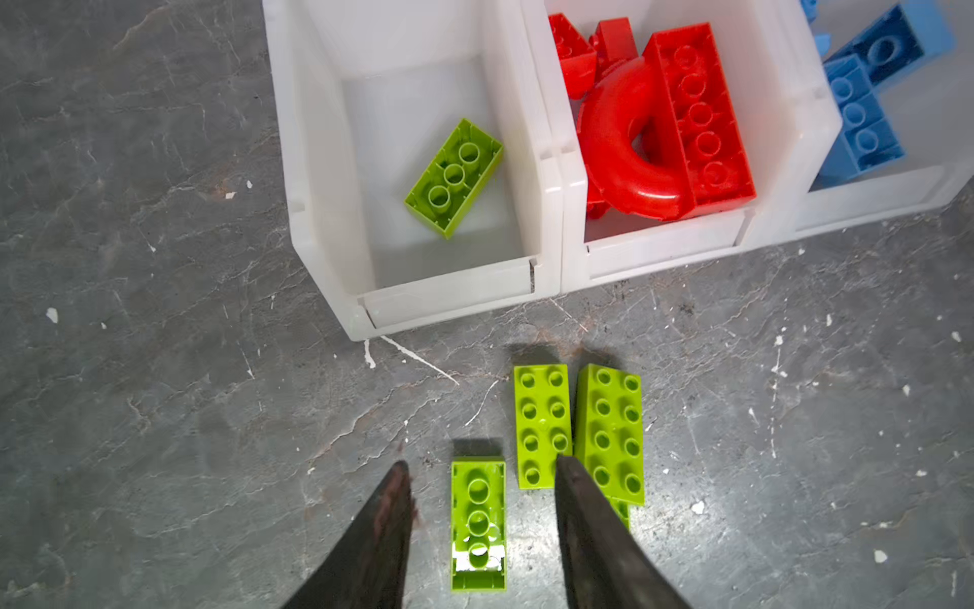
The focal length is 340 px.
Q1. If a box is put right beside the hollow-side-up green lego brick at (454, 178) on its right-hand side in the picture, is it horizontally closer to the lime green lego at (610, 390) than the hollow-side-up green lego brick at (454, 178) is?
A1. Yes

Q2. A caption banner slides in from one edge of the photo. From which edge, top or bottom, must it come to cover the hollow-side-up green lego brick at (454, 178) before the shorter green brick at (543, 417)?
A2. Top

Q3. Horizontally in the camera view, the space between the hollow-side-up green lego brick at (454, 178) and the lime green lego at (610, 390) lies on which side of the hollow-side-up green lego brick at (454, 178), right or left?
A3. Right

